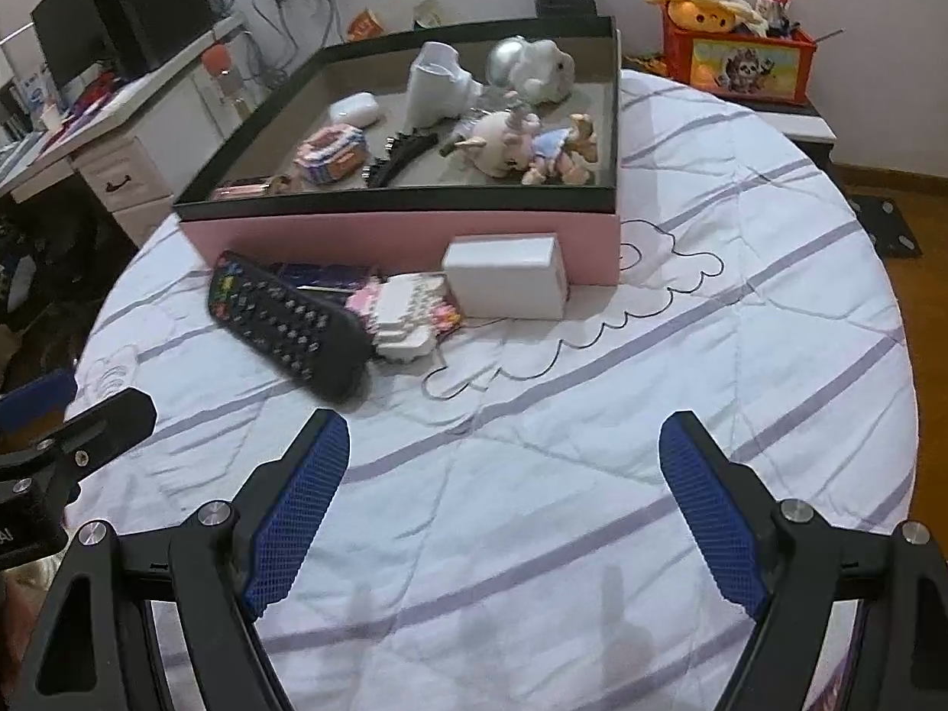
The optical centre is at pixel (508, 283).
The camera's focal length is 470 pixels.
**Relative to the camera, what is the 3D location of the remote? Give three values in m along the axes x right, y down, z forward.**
(-0.108, 0.016, 0.220)

